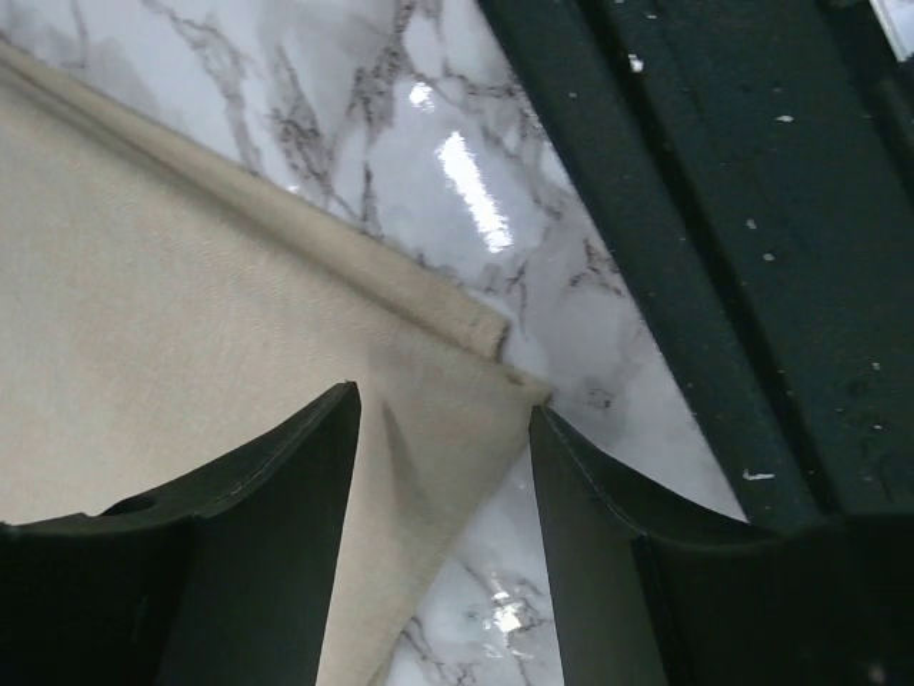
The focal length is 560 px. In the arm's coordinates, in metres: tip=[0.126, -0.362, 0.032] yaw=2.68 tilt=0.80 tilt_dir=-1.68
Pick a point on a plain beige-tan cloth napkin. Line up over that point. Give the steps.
Plain beige-tan cloth napkin: at (182, 303)
Where the gripper would land: (457, 406)
Offset right in the image ≈ -0.098 m
Offset up in the image ≈ 0.029 m
Image right, in the arm's axes = (cos(yaw), sin(yaw)) = (cos(2.68), sin(2.68)) = (-0.895, 0.445)
Image up, in the arm's axes = (-sin(yaw), cos(yaw)) = (-0.445, -0.895)
Move = offset right × image right + offset up × image up = -0.098 × (-0.895, 0.445) + 0.029 × (-0.445, -0.895) = (0.075, -0.070) m
Target = tip + move = (0.126, -0.362) + (0.075, -0.070) = (0.201, -0.432) m
Length of the move = √(0.075² + (-0.070)²) = 0.103 m
Lined up before the move (within 0.02 m)? 0.103 ≥ 0.02, so no
